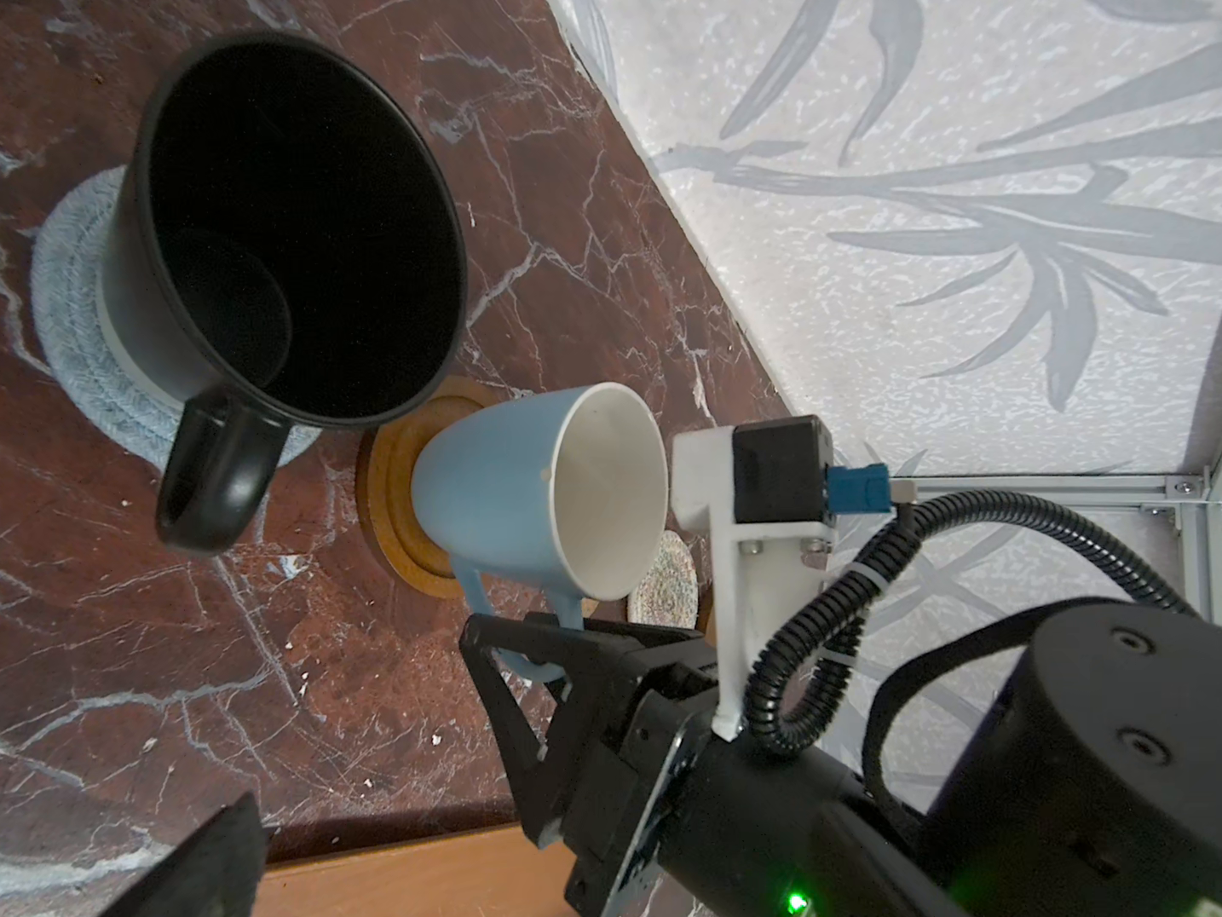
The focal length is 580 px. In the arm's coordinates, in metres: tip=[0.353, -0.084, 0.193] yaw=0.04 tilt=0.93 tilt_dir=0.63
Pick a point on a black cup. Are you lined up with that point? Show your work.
Black cup: at (287, 253)
Where the gripper would land if lowered straight down: (163, 654)
Offset right in the image ~ 0.034 m
Offset up in the image ~ 0.142 m
Image right, in the arm's axes = (cos(yaw), sin(yaw)) = (cos(0.04), sin(0.04)) = (0.999, 0.040)
Image up, in the arm's axes = (-sin(yaw), cos(yaw)) = (-0.040, 0.999)
Move = offset right * image right + offset up * image up = 0.034 * (0.999, 0.040) + 0.142 * (-0.040, 0.999) = (0.028, 0.143) m
Target = tip + move = (0.353, -0.084) + (0.028, 0.143) = (0.381, 0.059) m
Distance to move = sqrt(0.028**2 + 0.143**2) = 0.146 m
Lined up (within 0.02 m)? 0.146 >= 0.02, so no
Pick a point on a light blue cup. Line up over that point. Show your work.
Light blue cup: at (543, 484)
Where the gripper would land if lowered straight down: (163, 654)
Offset right in the image ~ 0.088 m
Offset up in the image ~ 0.059 m
Image right, in the arm's axes = (cos(yaw), sin(yaw)) = (cos(0.04), sin(0.04)) = (0.999, 0.040)
Image up, in the arm's axes = (-sin(yaw), cos(yaw)) = (-0.040, 0.999)
Move = offset right * image right + offset up * image up = 0.088 * (0.999, 0.040) + 0.059 * (-0.040, 0.999) = (0.086, 0.062) m
Target = tip + move = (0.353, -0.084) + (0.086, 0.062) = (0.439, -0.022) m
Distance to move = sqrt(0.086**2 + 0.062**2) = 0.106 m
Lined up before the move (within 0.02 m)? 0.106 >= 0.02, so no
